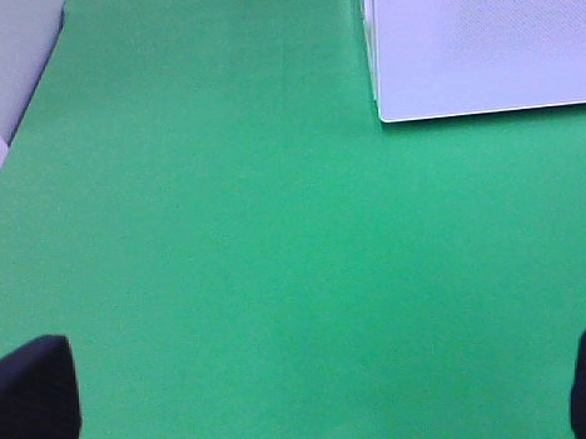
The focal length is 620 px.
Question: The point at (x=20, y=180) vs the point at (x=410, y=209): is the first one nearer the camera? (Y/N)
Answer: N

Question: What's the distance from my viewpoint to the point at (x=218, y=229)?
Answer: 0.500 m

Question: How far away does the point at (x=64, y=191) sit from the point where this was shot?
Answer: 0.555 m

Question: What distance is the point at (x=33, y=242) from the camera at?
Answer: 0.520 m

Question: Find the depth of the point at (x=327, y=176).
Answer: 0.523 m

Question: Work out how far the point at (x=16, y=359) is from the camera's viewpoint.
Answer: 0.107 m

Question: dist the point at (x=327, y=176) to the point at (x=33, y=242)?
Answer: 0.246 m

